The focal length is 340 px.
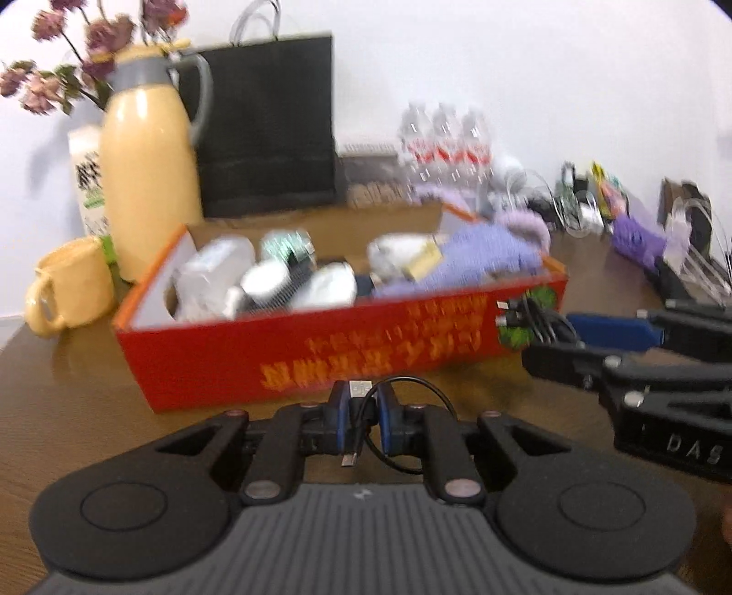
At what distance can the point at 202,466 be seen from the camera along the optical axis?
2.48 inches

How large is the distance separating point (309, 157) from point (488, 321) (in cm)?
39.2

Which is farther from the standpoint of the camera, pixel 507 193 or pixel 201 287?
pixel 507 193

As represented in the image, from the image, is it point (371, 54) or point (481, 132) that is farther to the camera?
point (481, 132)

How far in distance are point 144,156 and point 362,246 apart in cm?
29.7

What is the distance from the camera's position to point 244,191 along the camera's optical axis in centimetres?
49.9

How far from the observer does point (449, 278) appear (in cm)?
23.3

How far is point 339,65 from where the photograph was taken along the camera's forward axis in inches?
20.24

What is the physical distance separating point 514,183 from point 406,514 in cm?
70.4

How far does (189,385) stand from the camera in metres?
0.193

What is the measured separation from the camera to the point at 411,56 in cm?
52.2

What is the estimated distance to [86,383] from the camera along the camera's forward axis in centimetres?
21.6

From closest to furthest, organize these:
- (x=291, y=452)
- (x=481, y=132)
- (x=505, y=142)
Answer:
(x=291, y=452), (x=481, y=132), (x=505, y=142)

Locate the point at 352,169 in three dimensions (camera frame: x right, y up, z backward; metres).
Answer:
(-0.017, 0.211, -0.499)

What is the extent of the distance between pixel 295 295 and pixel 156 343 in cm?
10.6

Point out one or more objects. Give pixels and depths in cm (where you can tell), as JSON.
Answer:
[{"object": "coiled black USB cable", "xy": [361, 414]}, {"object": "red cardboard box", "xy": [320, 357], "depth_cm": 20.8}]

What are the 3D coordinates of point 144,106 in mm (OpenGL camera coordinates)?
(-264, 239, -295)

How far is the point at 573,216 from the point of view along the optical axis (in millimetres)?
649
